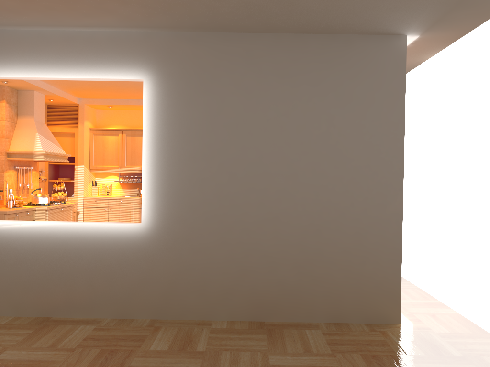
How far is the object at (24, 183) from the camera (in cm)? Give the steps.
Edges: (25, 167), (25, 188)
True size ≈ 31.8 cm
Size in the image = 188 - 167 = 21 px
Focal length ≈ 420 px
Depth = focal length * true size / size in the image = 420 * 31.8 / 21 = 636.0 cm
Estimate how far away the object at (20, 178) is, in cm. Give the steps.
Edges: (20, 167), (20, 188)
True size ≈ 32.1 cm
Size in the image = 188 - 167 = 21 px
Depth = focal length * true size / size in the image = 420 * 32.1 / 21 = 642.0 cm
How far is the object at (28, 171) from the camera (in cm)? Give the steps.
Edges: (28, 167), (28, 188)
True size ≈ 32.9 cm
Size in the image = 188 - 167 = 21 px
Depth = focal length * true size / size in the image = 420 * 32.9 / 21 = 658.0 cm
